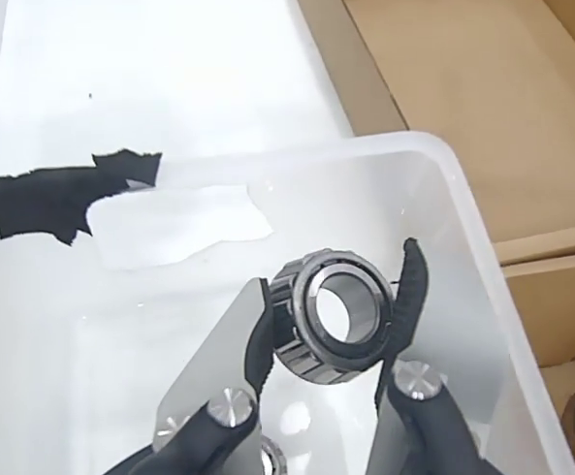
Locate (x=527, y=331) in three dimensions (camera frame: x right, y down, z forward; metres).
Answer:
(0.111, 0.043, 0.205)

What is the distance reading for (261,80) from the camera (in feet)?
1.103

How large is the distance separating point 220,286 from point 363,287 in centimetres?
14.5

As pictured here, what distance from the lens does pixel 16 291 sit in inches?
8.47

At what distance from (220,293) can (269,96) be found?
14.9cm

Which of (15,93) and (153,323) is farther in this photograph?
(15,93)

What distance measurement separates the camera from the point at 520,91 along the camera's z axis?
323 mm

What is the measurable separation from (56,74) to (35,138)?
0.194 ft

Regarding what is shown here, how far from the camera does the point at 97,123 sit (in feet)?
1.046

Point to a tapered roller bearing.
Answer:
(333, 330)

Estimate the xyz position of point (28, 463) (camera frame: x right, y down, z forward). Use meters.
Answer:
(-0.123, 0.106, 0.211)

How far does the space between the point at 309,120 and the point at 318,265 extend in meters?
0.213

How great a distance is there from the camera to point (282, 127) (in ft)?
1.030

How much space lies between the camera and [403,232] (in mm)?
218

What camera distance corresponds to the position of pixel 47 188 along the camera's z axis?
0.174 m

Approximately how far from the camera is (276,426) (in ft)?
0.716

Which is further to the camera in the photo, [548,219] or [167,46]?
[167,46]

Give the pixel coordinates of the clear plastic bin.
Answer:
(472, 225)

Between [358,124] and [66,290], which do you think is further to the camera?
[358,124]
